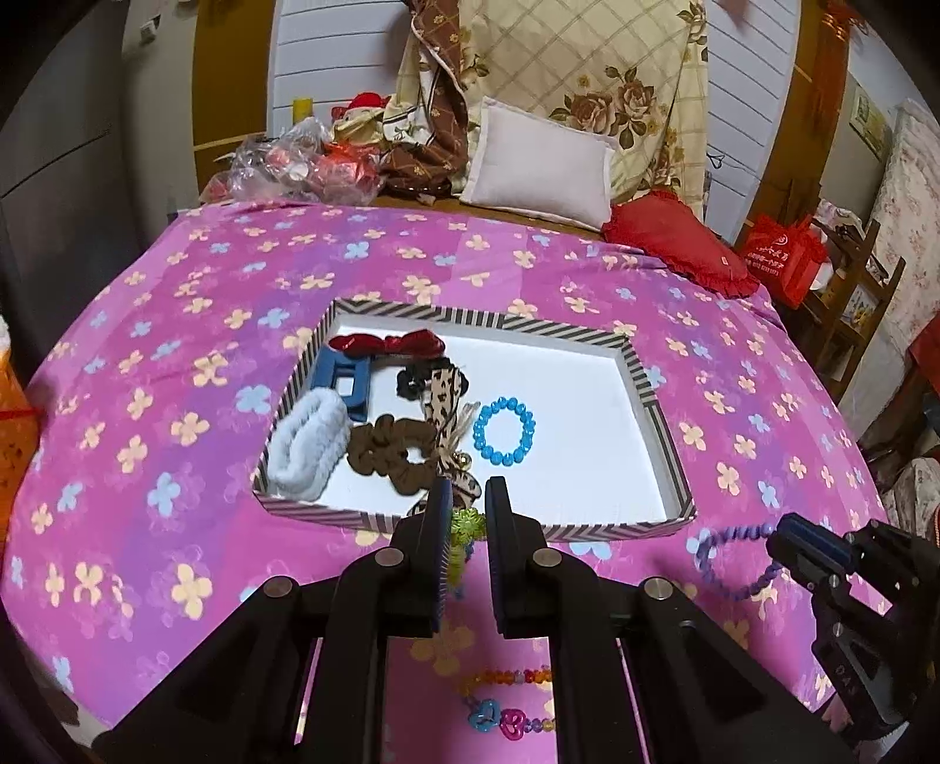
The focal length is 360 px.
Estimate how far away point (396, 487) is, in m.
0.25
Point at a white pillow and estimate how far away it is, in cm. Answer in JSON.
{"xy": [533, 166], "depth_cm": 79.2}
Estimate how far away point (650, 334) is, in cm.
46.7
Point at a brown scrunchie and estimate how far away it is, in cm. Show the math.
Location: (376, 446)
Endpoints: (348, 445), (437, 462)
Span in pixels = sqrt((437 - 348)^2 + (462 - 445)^2) = 91 px
True span ≈ 6.9 cm
Distance from the camera = focal length * true span / span in pixels = 360 * 6.9 / 91 = 27.3 cm
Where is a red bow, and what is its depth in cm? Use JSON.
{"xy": [422, 343], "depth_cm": 31.5}
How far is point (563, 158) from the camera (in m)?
0.80
